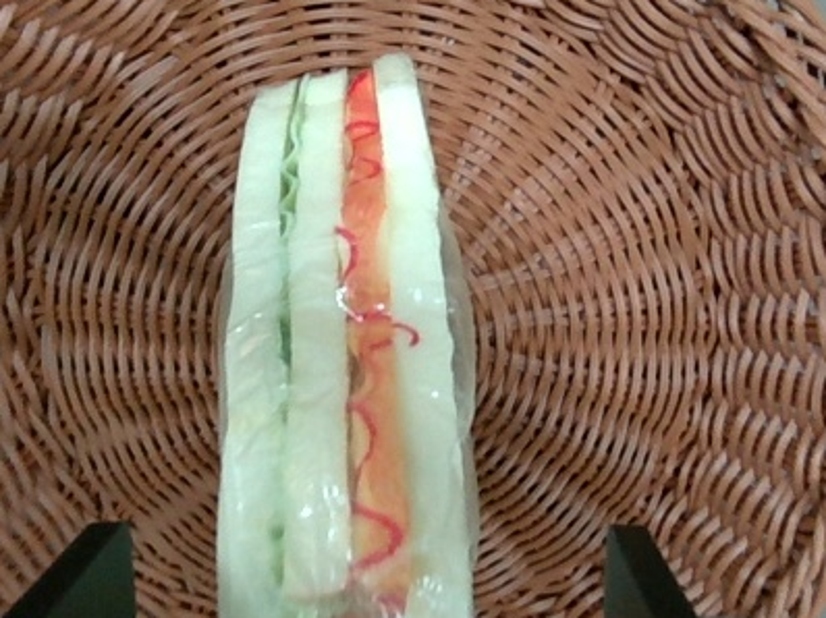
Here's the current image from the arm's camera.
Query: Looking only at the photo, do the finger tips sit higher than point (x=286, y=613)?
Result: yes
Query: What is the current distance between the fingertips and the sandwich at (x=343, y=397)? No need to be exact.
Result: 3 cm
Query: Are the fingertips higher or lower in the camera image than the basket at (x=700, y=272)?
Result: lower
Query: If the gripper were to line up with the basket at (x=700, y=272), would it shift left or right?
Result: right
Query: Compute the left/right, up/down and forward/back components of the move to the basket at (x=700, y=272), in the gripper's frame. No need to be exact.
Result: 10 cm to the right, 4 cm up, 10 cm forward
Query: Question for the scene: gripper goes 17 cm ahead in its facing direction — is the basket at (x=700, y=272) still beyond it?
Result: no
